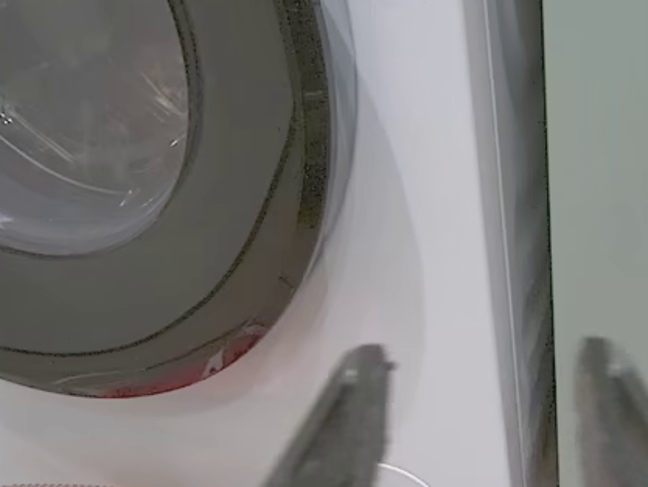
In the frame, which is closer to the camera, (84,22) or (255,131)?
(255,131)

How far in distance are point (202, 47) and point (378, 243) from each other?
0.157 m

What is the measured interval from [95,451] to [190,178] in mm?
335

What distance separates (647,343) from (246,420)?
1.048 ft

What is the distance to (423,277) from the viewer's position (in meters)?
0.494

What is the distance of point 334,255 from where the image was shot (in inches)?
19.99

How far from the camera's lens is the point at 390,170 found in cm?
46.1

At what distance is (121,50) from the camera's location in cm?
51.7

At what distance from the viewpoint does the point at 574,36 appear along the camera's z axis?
1.268ft

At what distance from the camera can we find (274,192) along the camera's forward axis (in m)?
0.446

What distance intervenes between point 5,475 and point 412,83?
1.895 ft

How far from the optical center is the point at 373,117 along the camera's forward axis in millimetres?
445

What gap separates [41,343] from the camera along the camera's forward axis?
1.943 feet

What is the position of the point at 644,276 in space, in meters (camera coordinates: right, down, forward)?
(0.197, 0.022, 0.445)

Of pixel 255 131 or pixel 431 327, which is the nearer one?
pixel 255 131

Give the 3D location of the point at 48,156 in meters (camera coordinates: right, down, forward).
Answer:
(-0.192, -0.061, 0.588)

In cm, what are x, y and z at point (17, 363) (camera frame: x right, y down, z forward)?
(-22.0, 8.9, 60.8)

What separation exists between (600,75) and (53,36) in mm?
350

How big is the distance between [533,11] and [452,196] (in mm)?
118

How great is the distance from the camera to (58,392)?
2.040 feet

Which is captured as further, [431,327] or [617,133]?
[431,327]
